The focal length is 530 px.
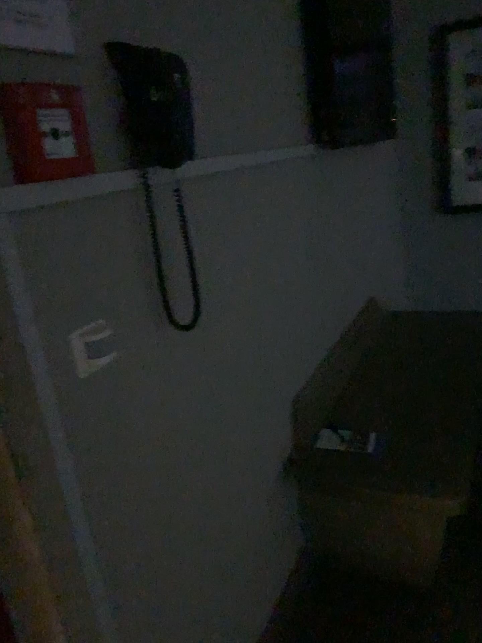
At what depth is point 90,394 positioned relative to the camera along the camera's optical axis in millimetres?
932

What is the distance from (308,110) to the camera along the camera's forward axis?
205 centimetres

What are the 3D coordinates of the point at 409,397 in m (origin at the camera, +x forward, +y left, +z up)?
(2.03, -0.64, -0.31)

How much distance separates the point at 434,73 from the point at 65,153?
3126mm

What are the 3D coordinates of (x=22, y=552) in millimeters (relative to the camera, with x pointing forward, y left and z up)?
(785, 320, -351)

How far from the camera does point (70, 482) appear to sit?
0.80m

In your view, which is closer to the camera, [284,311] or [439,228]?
[284,311]

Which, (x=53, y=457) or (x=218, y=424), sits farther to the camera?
(x=218, y=424)

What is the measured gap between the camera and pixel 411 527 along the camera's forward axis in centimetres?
175

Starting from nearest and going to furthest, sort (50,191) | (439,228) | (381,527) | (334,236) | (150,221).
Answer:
(50,191), (150,221), (381,527), (334,236), (439,228)

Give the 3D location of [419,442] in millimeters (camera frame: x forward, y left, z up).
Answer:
(1717, -578, -411)

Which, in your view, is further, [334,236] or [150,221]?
[334,236]

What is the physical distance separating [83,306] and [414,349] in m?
1.89

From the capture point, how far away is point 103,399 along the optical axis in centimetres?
94

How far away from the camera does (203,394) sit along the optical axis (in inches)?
52.4

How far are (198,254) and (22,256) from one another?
0.56 metres

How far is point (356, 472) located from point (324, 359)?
2.40 ft

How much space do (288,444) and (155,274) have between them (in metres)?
1.00

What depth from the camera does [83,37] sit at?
34.5 inches

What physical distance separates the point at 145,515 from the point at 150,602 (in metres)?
0.19

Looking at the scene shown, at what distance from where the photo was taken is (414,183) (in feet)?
11.7

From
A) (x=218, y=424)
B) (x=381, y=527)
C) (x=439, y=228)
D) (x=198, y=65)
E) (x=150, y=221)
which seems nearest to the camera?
(x=150, y=221)

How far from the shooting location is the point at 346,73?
7.70 feet
